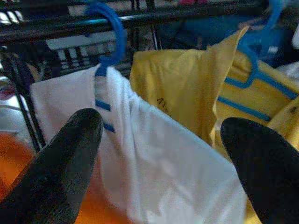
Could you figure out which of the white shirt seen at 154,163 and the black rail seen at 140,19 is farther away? The white shirt.
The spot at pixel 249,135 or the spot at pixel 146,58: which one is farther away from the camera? The spot at pixel 146,58.
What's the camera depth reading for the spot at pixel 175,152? About 9.4 in.
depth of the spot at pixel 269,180 About 2.6 in.
